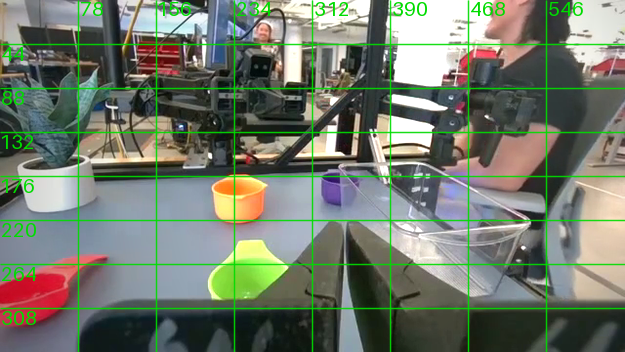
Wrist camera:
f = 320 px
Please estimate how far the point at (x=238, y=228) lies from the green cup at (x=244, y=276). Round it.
7in.
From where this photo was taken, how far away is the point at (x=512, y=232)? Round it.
13in.
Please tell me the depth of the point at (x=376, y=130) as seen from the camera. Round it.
31in.
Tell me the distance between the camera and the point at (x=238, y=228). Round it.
19in.
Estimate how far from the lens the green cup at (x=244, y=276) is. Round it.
13in.
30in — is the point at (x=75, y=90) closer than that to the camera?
Yes.
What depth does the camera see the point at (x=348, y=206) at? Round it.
20in.
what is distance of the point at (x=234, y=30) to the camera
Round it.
42in.
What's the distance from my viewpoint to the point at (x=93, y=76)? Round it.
22in.
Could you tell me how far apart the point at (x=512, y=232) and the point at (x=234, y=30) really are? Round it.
41in.
